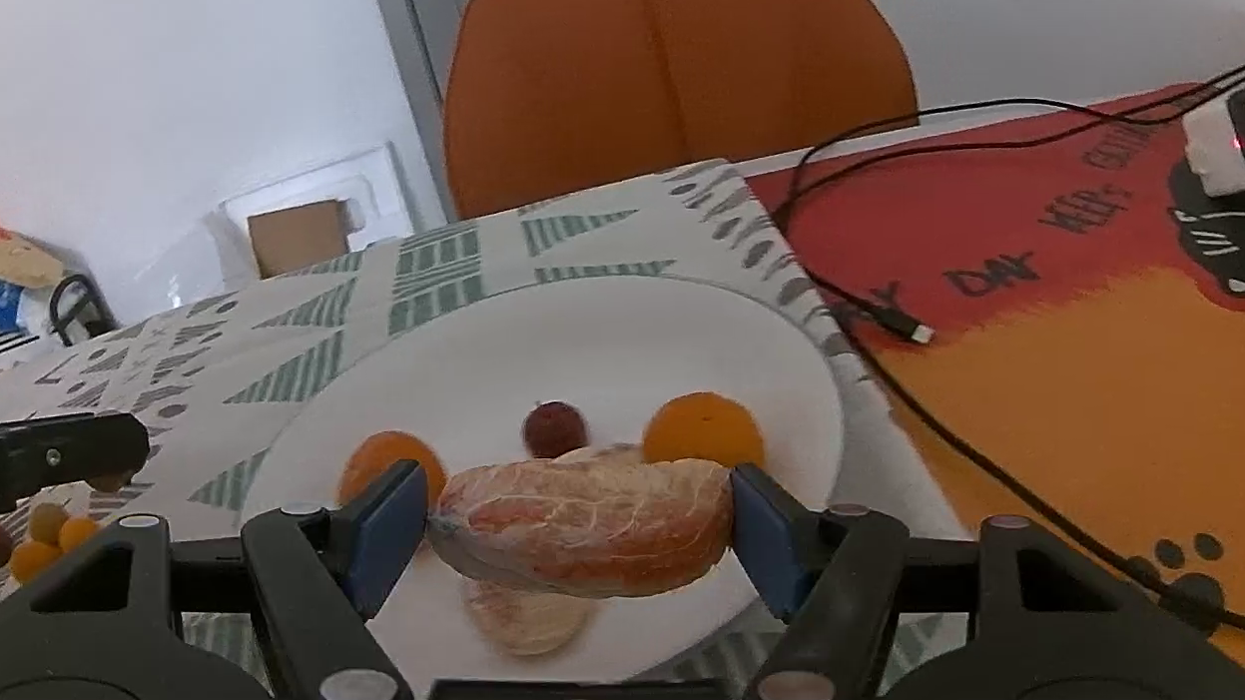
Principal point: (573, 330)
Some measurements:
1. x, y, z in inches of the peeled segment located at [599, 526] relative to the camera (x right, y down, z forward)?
[0.1, 1.4, 4.5]
